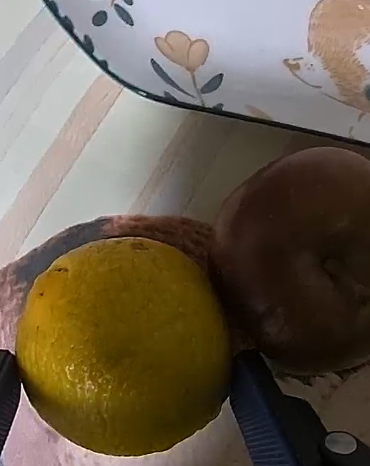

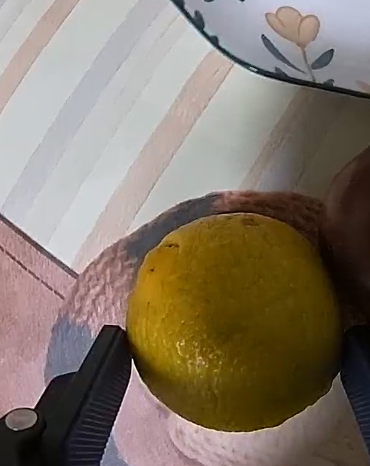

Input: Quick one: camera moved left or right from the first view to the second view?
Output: Left
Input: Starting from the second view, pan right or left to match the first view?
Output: Right
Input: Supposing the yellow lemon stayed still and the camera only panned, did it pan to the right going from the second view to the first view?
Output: Yes
